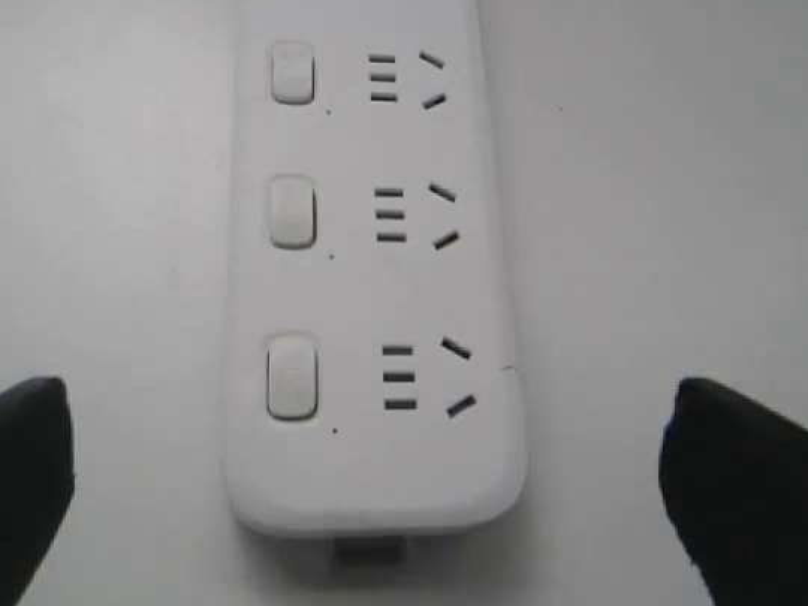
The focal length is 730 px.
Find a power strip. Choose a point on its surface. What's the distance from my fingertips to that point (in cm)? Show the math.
Where the fingertips would meet: at (378, 459), depth ≈ 12.0 cm
Power strip: at (376, 415), depth ≈ 16.8 cm
Forward = object depth - fingertip depth = 16.8 - 12.0 = 4.8 cm
Right of the fingertips ≈ 0.0 cm
Down from the fingertips ≈ 0.3 cm
Distance = √(forward² + right² + down²) = √(4.8² + 0.0² + 0.3²) = 4.8 cm
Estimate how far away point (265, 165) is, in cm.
18.9
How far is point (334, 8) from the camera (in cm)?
21.0
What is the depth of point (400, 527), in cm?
16.1
